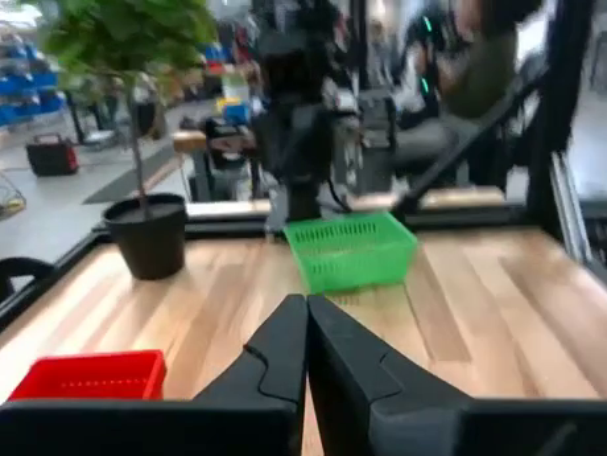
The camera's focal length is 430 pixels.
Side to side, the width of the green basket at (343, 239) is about 16 cm.
